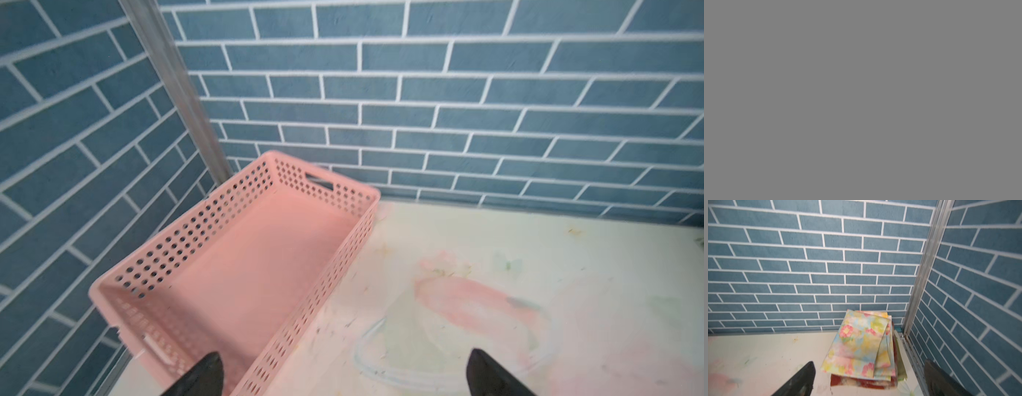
### Please determine whether the pastel floral skirt @ x=861, y=344 is closer to the camera than the metal corner post @ x=924, y=281.
Yes

### The point at x=901, y=364 — depth?
40.3 centimeters

### Taking depth into account, what's the distance between the pastel floral skirt @ x=861, y=344 and the rust-red plaid skirt @ x=861, y=384?
11.9 centimeters

### Work out how much farther the point at x=889, y=261 lies from the camera than the rust-red plaid skirt @ x=861, y=384 does.
6.6 centimeters

### closer to camera: the point at x=745, y=246 or the point at x=797, y=336?
The point at x=745, y=246

### Compute the depth of the point at x=886, y=370 in camera coordinates.
30.6 centimeters

### Which is at less depth: the point at x=742, y=327 or the point at x=750, y=231?
The point at x=750, y=231

### Give me the direct distance from the point at x=797, y=336 to the metal corner post @ x=924, y=281.
56.7 centimeters

